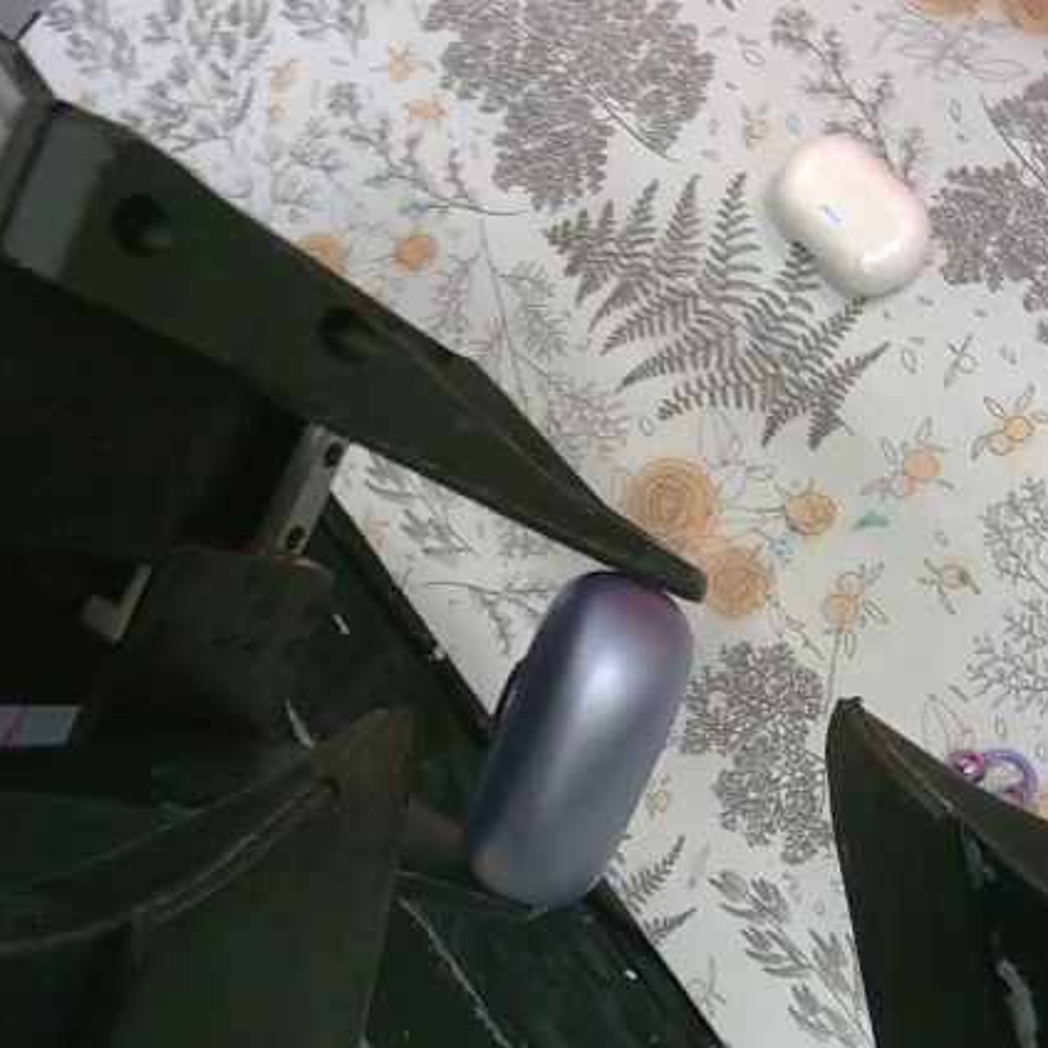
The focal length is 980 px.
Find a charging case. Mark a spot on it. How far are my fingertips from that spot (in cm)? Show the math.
Where the fingertips would meet: at (618, 730), depth ~ 14.9 cm
Charging case: at (838, 199), depth ~ 35.8 cm
Ahead = object depth - fingertip depth = 35.8 - 14.9 = 20.9 cm
Right of the fingertips ~ 7.9 cm
Down from the fingertips ~ -16.9 cm
Distance = sqrt(ahead**2 + right**2 + down**2) = sqrt(20.9**2 + 7.9**2 + (-16.9)**2) = 28.0 cm
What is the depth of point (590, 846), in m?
0.171
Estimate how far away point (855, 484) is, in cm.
37.1
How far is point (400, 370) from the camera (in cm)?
15.6
